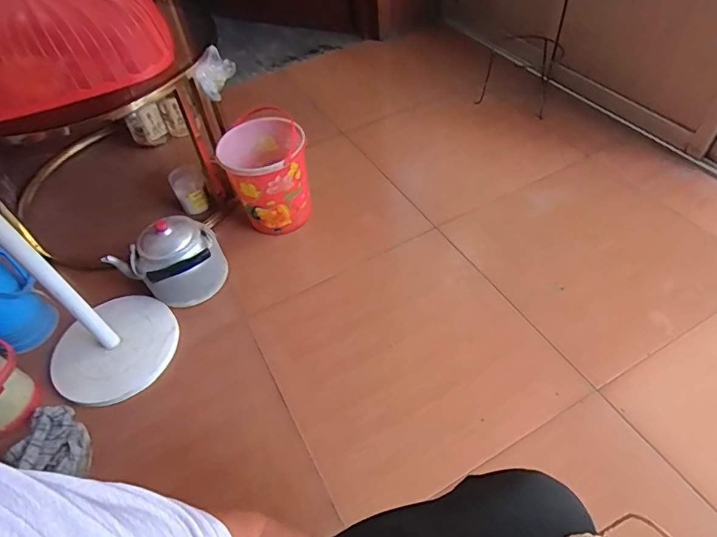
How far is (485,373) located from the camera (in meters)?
1.044

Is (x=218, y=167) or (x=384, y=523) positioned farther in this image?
(x=218, y=167)

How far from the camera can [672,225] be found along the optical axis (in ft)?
4.331

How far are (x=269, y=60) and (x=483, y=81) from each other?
3.135 ft

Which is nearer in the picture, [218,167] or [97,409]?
[97,409]

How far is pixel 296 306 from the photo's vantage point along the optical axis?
3.889 feet

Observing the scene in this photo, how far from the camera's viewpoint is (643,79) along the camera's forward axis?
58.56 inches

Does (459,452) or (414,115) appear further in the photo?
(414,115)

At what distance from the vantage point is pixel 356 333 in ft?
3.700

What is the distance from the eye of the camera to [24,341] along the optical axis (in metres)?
1.079

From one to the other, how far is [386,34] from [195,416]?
1.983m

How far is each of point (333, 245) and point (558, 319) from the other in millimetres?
604

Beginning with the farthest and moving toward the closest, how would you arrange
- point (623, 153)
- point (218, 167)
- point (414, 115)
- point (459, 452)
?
point (414, 115) → point (623, 153) → point (218, 167) → point (459, 452)

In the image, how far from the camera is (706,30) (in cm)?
130.2

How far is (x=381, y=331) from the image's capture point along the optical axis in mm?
1129

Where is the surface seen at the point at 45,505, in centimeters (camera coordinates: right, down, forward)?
(-14.7, 11.1, 21.8)

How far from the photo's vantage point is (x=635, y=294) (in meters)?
1.163

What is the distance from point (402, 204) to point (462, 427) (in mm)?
656

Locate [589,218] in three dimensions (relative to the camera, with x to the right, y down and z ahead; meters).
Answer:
(0.676, -0.145, 1.359)

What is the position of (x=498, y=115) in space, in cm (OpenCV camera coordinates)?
(51.9, -56.9, 172.4)

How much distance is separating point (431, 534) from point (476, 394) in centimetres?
58.3

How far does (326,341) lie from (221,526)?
791mm

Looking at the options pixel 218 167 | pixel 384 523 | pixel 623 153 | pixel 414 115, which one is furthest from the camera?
pixel 414 115
